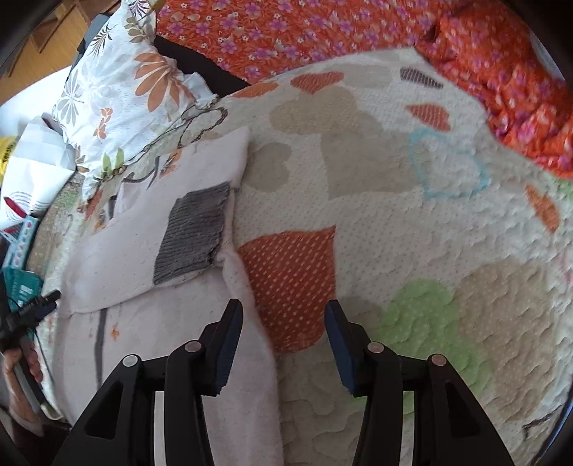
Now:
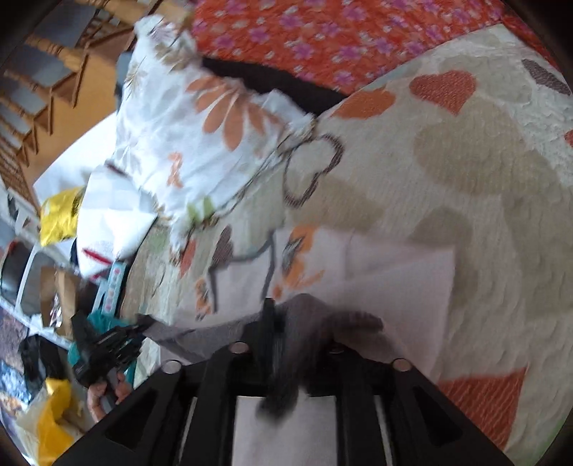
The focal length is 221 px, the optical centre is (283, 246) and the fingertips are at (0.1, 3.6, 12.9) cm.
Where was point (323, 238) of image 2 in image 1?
[187, 150]
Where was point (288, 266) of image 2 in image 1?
[164, 170]
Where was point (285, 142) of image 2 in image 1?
[190, 110]
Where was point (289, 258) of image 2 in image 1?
[166, 167]
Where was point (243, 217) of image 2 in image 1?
[145, 164]
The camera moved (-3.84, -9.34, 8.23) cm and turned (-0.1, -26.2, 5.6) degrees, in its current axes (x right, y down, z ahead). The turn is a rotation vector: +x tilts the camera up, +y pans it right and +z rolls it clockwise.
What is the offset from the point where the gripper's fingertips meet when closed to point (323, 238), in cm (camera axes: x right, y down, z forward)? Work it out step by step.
In image 1: (187, 150)
Lens distortion: too large to triangulate
Depth ≈ 19.0 cm
Right of the camera = (x - centre x) · depth / focal length = (323 - 283) · 19.0 / 221 = 3.4 cm
Down from the camera = (y - centre y) · depth / focal length = (238 - 246) · 19.0 / 221 = -0.7 cm
Offset = (right, down, depth) - fingertips = (3.4, -0.7, 19.0) - (0.1, 3.6, 12.9) = (3.3, -4.3, 6.1) cm
Between the fingers? no
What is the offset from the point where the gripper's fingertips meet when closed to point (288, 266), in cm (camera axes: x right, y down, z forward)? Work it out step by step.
In image 1: (164, 170)
Lens distortion: too large to triangulate
Depth ≈ 21.2 cm
Right of the camera = (x - centre x) · depth / focal length = (288 - 283) · 21.2 / 221 = 0.5 cm
Down from the camera = (y - centre y) · depth / focal length = (266 - 246) · 21.2 / 221 = 1.9 cm
Offset = (right, down, depth) - fingertips = (0.5, 1.9, 21.2) - (0.1, 3.6, 12.9) = (0.4, -1.7, 8.3) cm
Between the fingers? no
